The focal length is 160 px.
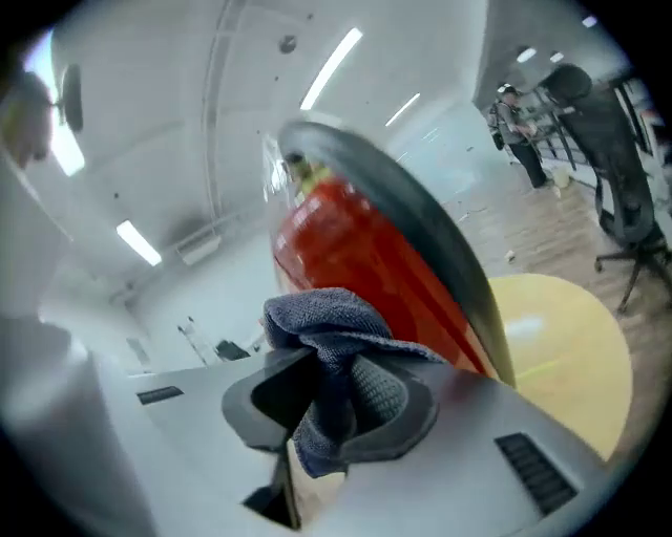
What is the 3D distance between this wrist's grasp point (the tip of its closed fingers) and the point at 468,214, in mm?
3718

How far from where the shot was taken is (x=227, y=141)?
6.769 ft

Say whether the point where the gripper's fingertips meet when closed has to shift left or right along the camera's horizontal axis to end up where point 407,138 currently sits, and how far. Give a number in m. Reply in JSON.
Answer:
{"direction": "right", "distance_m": 2.412}

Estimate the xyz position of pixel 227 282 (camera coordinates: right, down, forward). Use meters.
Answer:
(-2.706, 0.433, 3.582)

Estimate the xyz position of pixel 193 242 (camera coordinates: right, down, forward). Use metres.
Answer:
(-3.115, -0.510, 2.835)

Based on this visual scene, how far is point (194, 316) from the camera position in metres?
2.938

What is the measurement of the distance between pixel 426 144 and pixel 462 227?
350.9cm

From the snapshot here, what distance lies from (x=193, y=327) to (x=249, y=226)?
2.839m

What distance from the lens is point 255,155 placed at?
113.22 inches

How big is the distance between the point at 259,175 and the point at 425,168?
16.493 ft

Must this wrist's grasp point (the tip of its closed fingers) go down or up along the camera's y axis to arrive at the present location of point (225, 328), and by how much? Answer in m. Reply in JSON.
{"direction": "down", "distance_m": 1.460}

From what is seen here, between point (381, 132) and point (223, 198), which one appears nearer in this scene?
point (223, 198)

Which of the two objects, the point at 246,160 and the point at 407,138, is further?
the point at 407,138

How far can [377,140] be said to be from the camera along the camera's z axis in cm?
470.0

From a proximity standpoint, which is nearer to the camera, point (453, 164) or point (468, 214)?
point (468, 214)

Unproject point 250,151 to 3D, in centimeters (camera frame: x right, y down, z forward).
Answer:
(-174.5, -239.3, 267.0)

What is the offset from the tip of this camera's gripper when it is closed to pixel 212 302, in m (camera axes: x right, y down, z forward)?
(-2.942, 0.848, 3.156)

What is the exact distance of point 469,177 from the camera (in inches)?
138.59

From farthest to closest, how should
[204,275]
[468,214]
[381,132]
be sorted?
[381,132], [204,275], [468,214]

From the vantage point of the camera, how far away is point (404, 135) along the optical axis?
4.059 metres

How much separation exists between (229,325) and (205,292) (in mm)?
1022

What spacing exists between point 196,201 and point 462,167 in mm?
6862

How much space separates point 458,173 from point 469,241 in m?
3.616

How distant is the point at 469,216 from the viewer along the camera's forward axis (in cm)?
238.4

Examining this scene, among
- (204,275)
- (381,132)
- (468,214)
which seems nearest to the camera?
(468,214)

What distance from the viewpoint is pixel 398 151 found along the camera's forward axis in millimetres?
4504

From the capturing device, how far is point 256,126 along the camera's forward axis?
2210 millimetres
